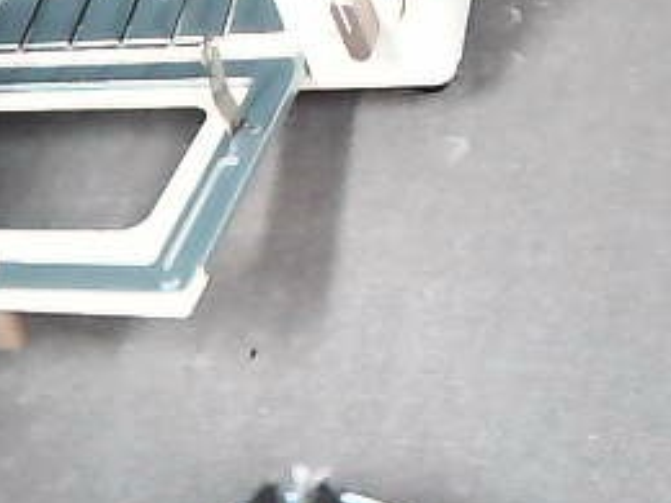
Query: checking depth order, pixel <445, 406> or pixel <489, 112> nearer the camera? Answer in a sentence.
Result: It looks like pixel <445, 406> is nearer.
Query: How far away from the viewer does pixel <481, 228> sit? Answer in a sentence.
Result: Pixel <481, 228> sits about 48.4 cm away.
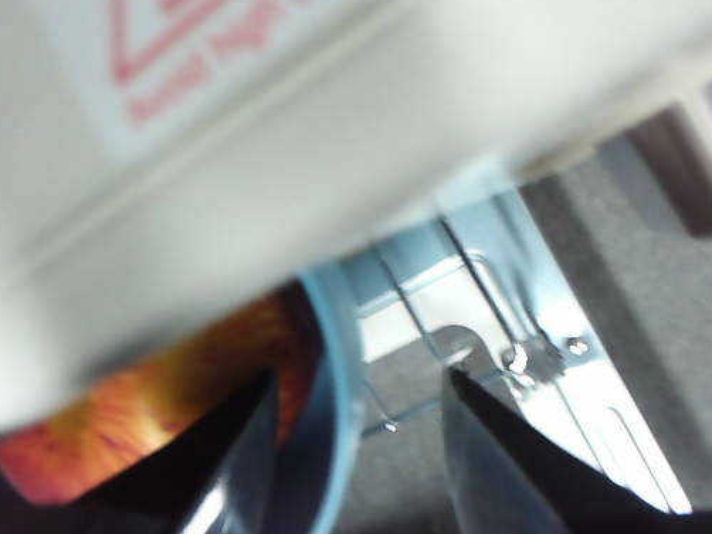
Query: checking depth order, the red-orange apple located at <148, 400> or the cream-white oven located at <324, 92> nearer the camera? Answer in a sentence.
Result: It looks like the cream-white oven is nearer.
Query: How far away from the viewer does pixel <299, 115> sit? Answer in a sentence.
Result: Pixel <299, 115> sits about 4.5 cm away.
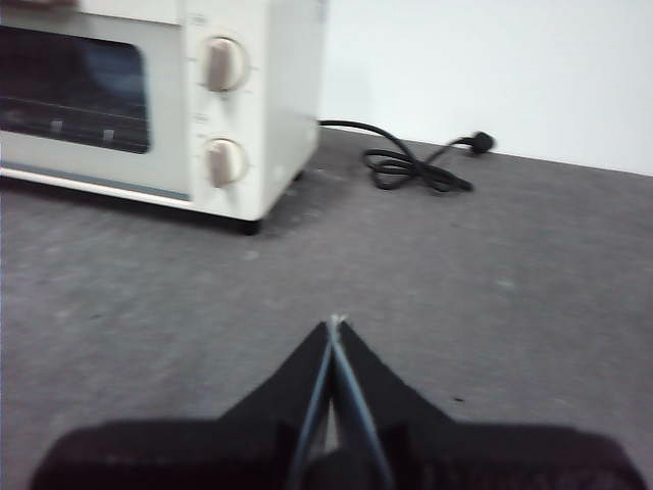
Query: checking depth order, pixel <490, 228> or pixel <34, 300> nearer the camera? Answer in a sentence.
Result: It looks like pixel <34, 300> is nearer.
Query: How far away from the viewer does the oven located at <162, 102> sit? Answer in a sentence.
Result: The oven located at <162, 102> sits about 36.1 cm away.
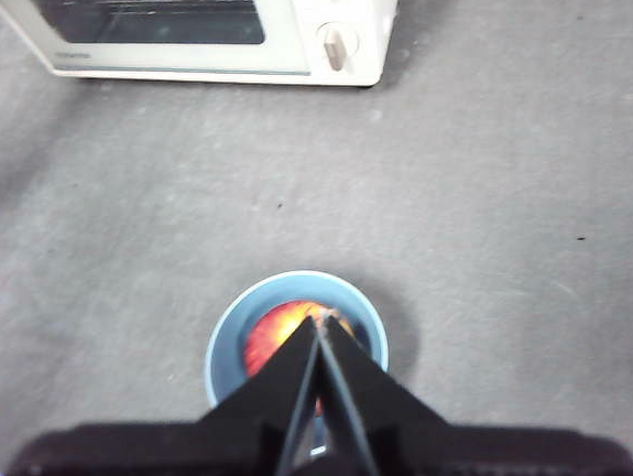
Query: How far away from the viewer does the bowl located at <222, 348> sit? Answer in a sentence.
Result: The bowl located at <222, 348> sits about 34.5 cm away.
